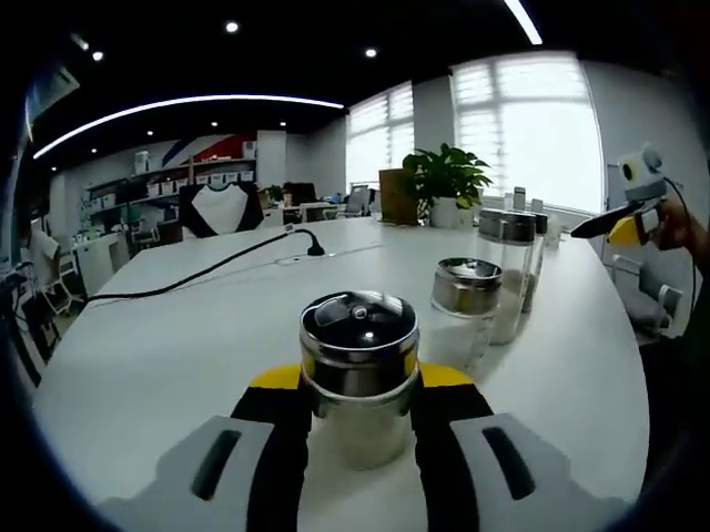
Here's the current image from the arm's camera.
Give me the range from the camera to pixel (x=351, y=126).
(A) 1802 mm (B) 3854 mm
(B) 3854 mm
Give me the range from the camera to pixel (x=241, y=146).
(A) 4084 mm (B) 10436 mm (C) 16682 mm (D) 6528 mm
(A) 4084 mm
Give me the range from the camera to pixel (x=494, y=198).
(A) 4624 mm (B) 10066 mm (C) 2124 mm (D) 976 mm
(C) 2124 mm
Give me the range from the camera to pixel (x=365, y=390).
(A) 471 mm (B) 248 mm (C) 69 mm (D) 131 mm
(C) 69 mm
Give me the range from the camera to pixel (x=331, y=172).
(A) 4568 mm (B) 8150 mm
(A) 4568 mm
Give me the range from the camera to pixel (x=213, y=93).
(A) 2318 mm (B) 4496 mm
(A) 2318 mm
